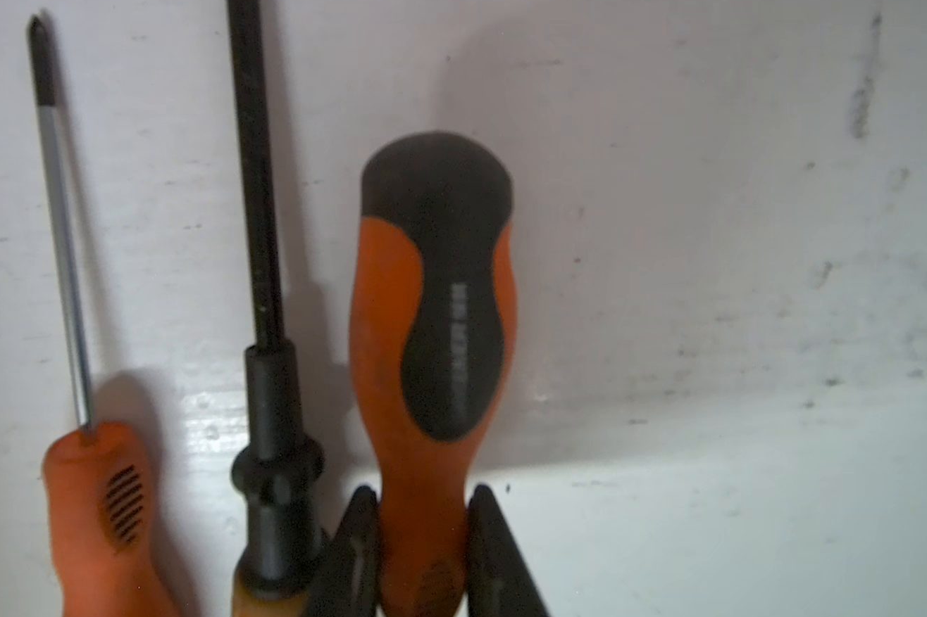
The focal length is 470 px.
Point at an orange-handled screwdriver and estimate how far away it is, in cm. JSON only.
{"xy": [435, 294], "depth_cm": 6.7}
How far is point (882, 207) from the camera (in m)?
0.095
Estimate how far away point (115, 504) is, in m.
0.090
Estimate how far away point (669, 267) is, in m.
0.096
